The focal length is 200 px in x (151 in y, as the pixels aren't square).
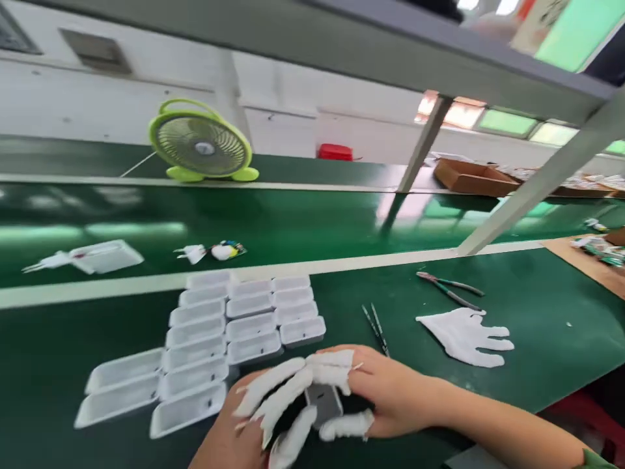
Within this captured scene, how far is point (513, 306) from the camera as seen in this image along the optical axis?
33.5cm

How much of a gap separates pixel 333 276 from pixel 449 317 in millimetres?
244

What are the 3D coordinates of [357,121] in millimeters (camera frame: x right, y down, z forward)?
(366, -1222, 1643)

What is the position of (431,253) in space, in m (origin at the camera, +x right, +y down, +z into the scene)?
(0.322, 0.069, 0.495)

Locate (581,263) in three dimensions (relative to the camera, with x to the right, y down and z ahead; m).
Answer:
(0.836, 0.122, 0.431)

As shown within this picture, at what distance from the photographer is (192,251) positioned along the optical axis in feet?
1.535

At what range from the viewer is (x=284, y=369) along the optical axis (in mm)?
209

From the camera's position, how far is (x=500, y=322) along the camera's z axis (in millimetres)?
304

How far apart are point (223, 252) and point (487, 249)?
673 millimetres

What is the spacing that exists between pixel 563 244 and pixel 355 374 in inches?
35.02

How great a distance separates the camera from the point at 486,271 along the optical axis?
421 mm

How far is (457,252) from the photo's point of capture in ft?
1.568

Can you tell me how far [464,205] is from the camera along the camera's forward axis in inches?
34.63

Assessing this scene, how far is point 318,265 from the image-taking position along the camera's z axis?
1.348ft

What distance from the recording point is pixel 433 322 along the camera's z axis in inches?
12.60
